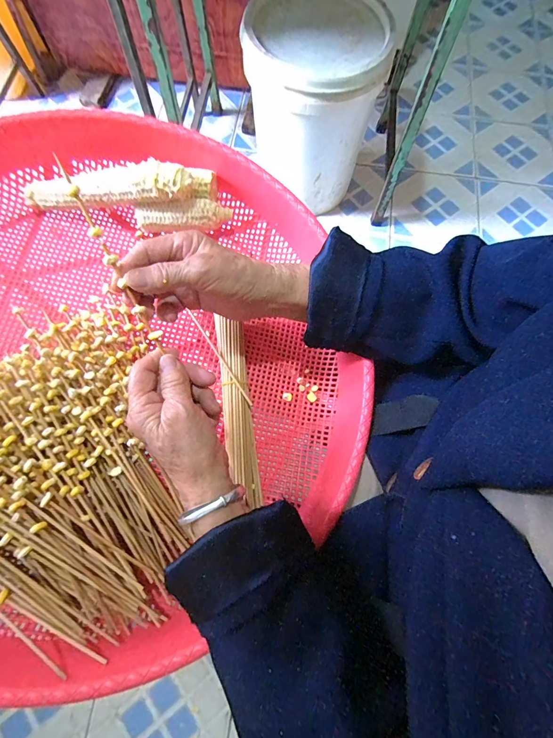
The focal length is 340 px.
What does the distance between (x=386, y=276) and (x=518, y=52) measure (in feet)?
4.798

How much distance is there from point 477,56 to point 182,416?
1.557 meters

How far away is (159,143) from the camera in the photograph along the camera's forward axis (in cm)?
37.2

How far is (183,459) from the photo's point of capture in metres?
0.244

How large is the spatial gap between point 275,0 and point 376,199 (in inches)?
18.53

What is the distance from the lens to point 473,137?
1031mm

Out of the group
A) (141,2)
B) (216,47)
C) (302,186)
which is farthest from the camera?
(216,47)

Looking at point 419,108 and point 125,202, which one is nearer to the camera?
point 125,202

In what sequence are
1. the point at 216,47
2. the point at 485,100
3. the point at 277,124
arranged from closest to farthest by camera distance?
the point at 277,124
the point at 216,47
the point at 485,100

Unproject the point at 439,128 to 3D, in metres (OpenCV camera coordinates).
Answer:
(0.497, -0.732, 1.034)

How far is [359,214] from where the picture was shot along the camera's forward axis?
95.7cm

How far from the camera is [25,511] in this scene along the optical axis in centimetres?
26.6

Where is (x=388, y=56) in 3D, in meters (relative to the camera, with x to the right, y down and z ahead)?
(0.210, -0.586, 0.637)

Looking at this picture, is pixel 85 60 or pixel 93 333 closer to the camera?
pixel 93 333

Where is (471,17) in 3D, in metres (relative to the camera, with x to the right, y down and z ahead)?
(0.673, -1.212, 1.170)

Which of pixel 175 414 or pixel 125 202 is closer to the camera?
pixel 175 414

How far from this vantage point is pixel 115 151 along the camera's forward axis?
378mm

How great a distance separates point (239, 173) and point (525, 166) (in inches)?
42.35

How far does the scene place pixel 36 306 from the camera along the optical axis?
0.358 m

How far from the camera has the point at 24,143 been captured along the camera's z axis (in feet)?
1.166

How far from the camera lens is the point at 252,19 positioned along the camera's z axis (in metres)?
0.639

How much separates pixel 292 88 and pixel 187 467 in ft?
2.354

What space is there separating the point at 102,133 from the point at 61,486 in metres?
0.359
